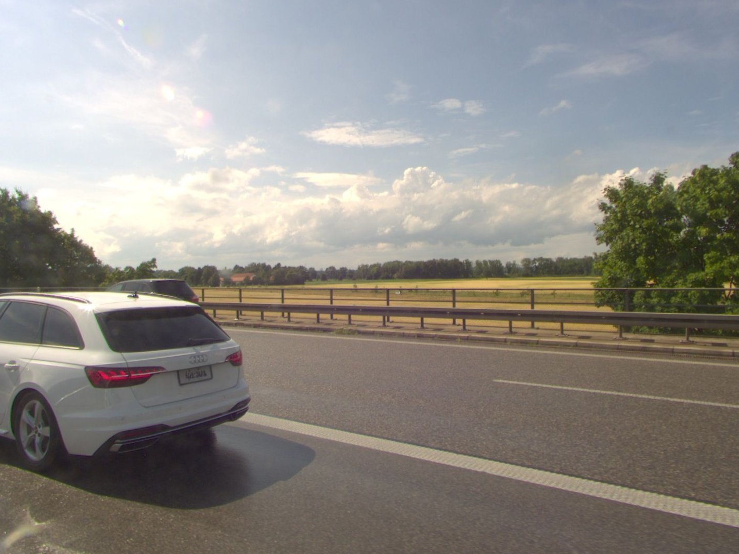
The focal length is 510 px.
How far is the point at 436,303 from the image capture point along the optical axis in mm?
16010

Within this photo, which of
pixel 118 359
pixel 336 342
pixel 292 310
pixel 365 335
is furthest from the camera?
pixel 292 310

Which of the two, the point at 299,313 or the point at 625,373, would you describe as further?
the point at 299,313

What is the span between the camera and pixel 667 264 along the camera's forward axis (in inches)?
705

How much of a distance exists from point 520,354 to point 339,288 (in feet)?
27.8

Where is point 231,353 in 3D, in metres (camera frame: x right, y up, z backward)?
(-1.21, -0.64, -4.43)

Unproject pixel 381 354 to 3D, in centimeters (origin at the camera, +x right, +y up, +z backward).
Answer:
(25, -157, -1075)

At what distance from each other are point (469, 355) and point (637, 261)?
11.1 metres

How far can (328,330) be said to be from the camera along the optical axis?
1619cm

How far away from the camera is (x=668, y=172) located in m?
18.8

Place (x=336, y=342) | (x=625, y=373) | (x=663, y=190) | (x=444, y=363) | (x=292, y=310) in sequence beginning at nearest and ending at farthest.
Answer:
(x=625, y=373) < (x=444, y=363) < (x=336, y=342) < (x=292, y=310) < (x=663, y=190)

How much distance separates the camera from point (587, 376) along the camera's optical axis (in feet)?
27.3

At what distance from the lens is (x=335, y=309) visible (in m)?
16.8

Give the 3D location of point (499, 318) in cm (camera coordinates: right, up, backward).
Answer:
(344, -106, -1378)

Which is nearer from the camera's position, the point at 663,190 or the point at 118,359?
the point at 118,359

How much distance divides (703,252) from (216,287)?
1858 cm

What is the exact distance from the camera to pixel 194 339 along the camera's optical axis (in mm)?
4217

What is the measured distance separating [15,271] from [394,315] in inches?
1477

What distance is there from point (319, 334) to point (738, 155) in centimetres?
1529

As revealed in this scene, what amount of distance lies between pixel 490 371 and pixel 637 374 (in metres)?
2.33

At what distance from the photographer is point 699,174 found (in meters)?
17.4

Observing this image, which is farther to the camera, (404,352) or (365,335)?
(365,335)

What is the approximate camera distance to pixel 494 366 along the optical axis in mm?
9212
